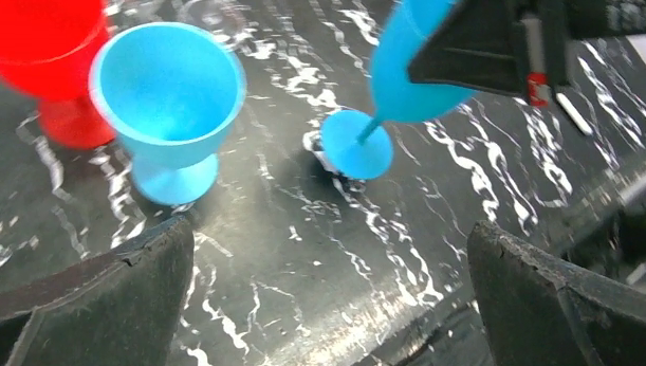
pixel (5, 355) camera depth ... 67mm
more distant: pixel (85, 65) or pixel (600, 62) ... pixel (600, 62)
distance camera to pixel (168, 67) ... 318mm
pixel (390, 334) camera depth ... 441mm
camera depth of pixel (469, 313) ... 474mm
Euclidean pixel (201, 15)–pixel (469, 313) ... 418mm
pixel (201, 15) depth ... 475mm
